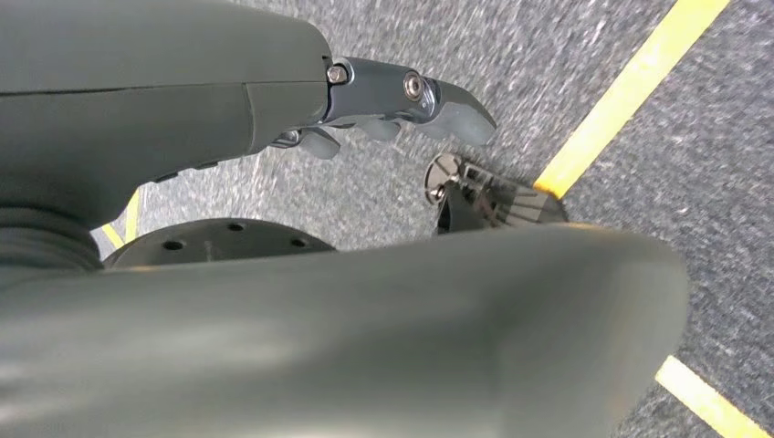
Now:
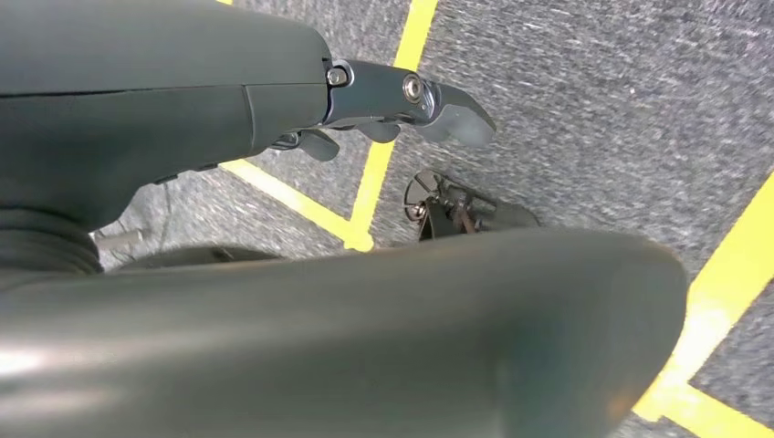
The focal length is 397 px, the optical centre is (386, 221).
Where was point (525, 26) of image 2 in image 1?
out of view
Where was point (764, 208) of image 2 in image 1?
out of view
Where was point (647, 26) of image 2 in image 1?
out of view
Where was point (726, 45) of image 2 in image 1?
out of view
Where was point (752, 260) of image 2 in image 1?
out of view
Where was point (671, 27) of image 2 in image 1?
out of view
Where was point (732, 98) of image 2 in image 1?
out of view
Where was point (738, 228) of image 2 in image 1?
out of view
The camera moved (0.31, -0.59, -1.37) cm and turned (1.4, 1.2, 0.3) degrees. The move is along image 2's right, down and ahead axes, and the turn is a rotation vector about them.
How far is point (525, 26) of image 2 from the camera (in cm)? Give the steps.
Match in image 1: out of view, so can't triangulate
Depth by eye: about 45.6 cm
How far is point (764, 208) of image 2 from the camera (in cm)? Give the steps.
Match in image 1: out of view, so can't triangulate
Depth by eye: about 39.0 cm
